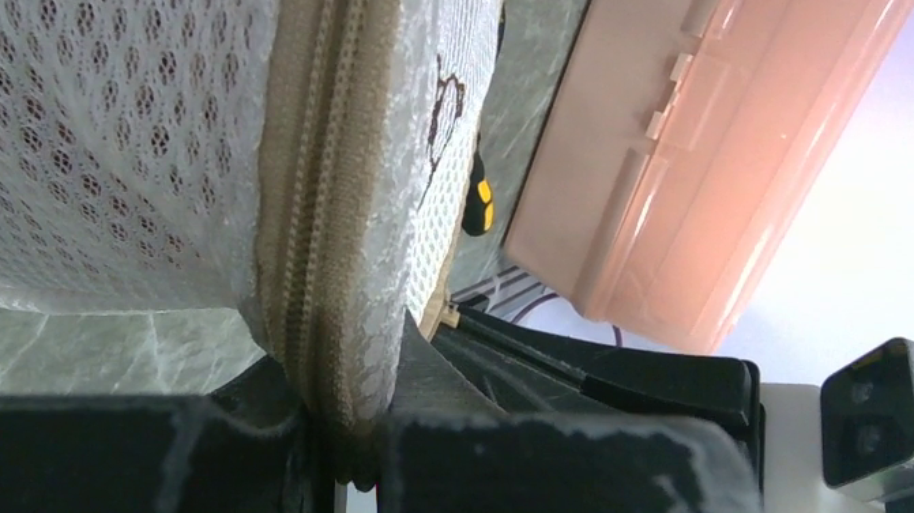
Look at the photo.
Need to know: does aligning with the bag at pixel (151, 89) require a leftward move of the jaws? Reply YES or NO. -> YES
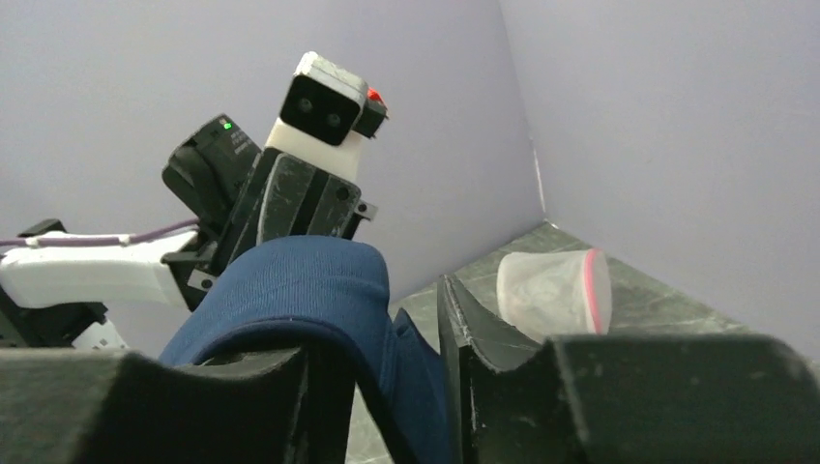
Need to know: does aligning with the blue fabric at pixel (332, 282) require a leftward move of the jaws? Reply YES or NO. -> YES
